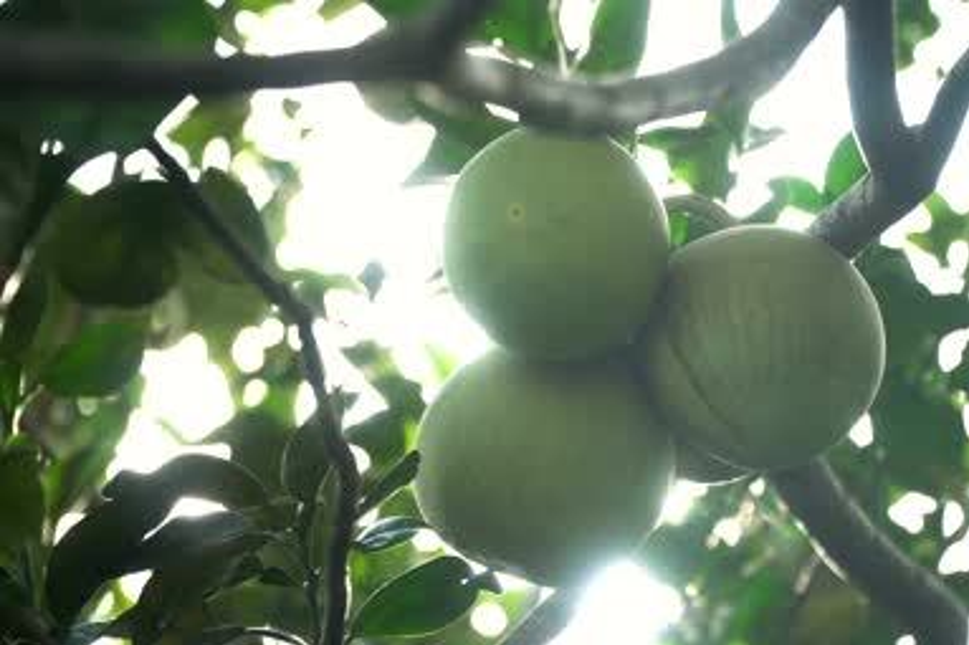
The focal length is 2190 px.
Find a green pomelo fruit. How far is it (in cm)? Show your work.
Location: (542, 464)
Opposite edges: (421, 456), (671, 474)
Apparent span = sqrt((671 - 421)^2 + (474 - 456)^2) = 251 px
True span ≈ 14.0 cm
Distance from the camera = focal length * true span / apparent span = 2190 * 14.0 / 251 = 122.2 cm
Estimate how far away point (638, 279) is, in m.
1.205
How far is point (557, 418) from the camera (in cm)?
122.0
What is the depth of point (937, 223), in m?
1.593
